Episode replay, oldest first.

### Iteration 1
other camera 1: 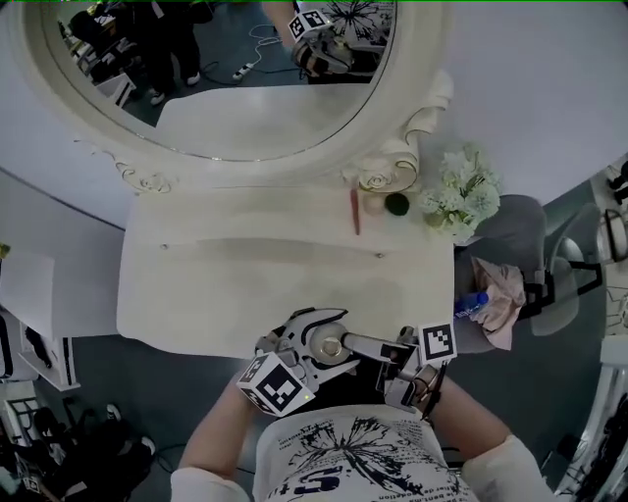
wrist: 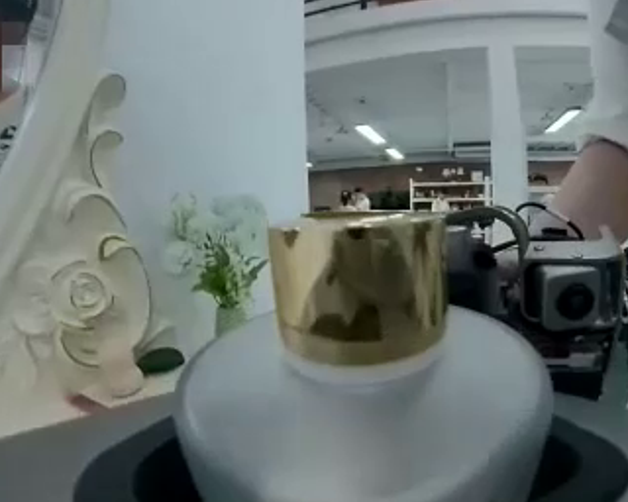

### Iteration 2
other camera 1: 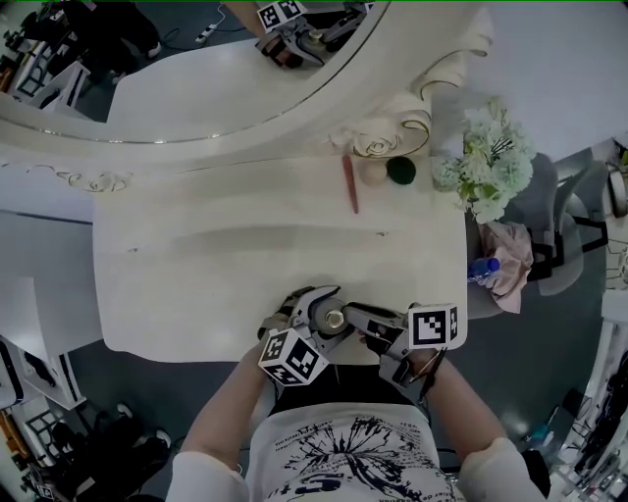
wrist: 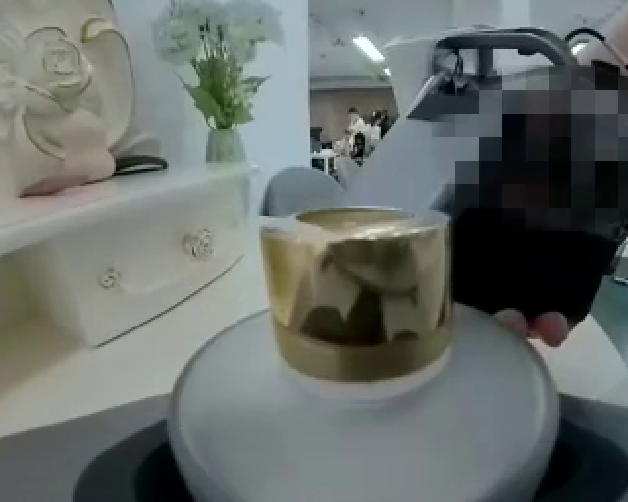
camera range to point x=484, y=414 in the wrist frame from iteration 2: 0.061 metres
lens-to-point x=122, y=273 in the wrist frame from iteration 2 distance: 0.172 metres
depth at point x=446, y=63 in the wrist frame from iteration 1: 2.413 metres
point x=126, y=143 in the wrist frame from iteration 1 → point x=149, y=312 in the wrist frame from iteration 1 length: 0.201 metres
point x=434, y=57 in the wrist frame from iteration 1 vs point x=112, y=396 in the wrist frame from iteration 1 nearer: point x=112, y=396 in the wrist frame from iteration 1
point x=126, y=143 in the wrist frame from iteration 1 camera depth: 0.321 metres
